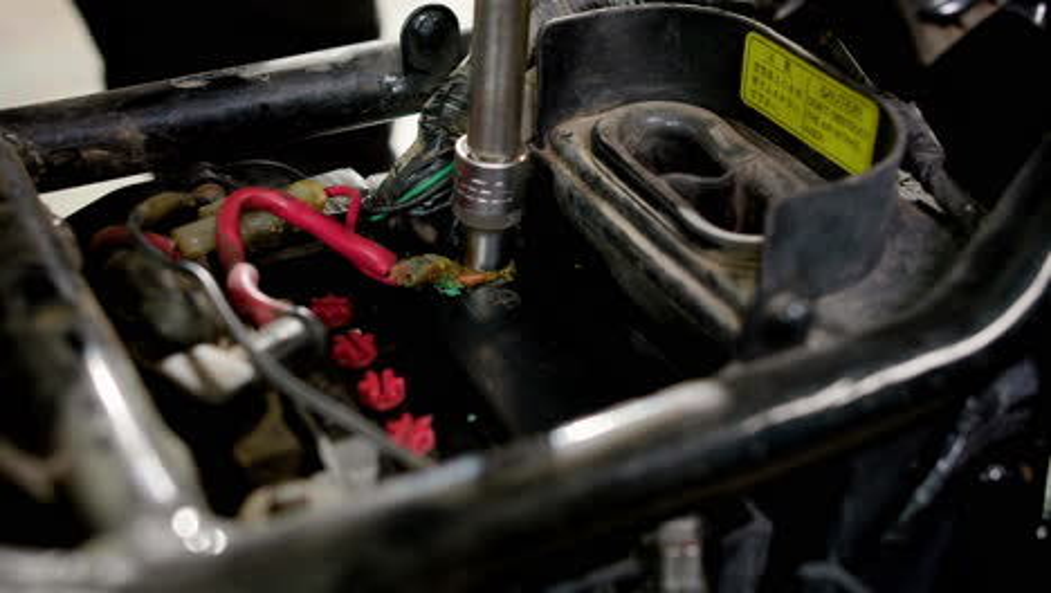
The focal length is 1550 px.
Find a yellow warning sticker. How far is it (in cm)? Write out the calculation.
Pixel: (809, 104)
Opposite edges: (744, 55), (872, 151)
Size in pixels = √((872 - 744)² + (151 - 55)²) = 160 px
Actual size ≈ 5.7 cm
Distance = focal length × actual size / size in pixels = 1550 × 5.7 / 160 = 55.2 cm
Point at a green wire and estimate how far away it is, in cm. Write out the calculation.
Pixel: (421, 187)
Opposite edges: (369, 221), (454, 165)
Size in pixels = √((454 - 369)² + (221 - 165)²) = 102 px
Actual size ≈ 4.0 cm
Distance = focal length × actual size / size in pixels = 1550 × 4.0 / 102 = 60.8 cm
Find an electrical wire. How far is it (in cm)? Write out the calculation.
Pixel: (277, 367)
Opposite edges: (129, 227), (423, 468)
Size in pixels = √((423 - 129)² + (468 - 227)²) = 380 px
Actual size ≈ 11.3 cm
Distance = focal length × actual size / size in pixels = 1550 × 11.3 / 380 = 46.1 cm
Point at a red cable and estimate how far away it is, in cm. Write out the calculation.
Pixel: (304, 221)
Opposite edges: (221, 212), (396, 257)
Size in pixels = √((396 - 221)² + (257 - 212)²) = 181 px
Actual size ≈ 6.8 cm
Distance = focal length × actual size / size in pixels = 1550 × 6.8 / 181 = 58.2 cm
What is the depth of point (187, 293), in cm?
50.8
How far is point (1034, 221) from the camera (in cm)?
48.5
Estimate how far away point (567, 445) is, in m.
0.415
